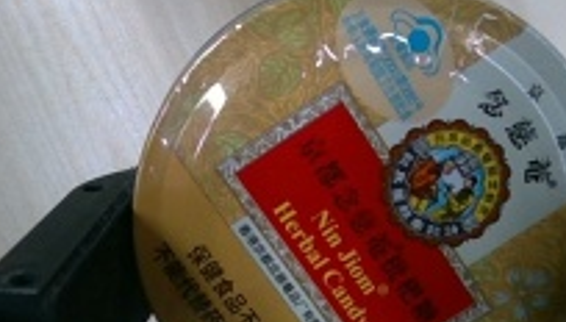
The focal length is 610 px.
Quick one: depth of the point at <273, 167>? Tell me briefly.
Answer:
Approximately 0.081m.
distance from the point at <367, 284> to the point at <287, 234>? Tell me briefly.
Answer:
~0.013m
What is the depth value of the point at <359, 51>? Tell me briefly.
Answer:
Close to 0.077m.
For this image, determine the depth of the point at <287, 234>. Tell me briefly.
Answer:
Maybe 0.083m.
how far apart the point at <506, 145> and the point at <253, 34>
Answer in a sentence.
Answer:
I get 0.036m.
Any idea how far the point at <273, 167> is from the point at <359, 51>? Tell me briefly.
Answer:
0.019m or so.
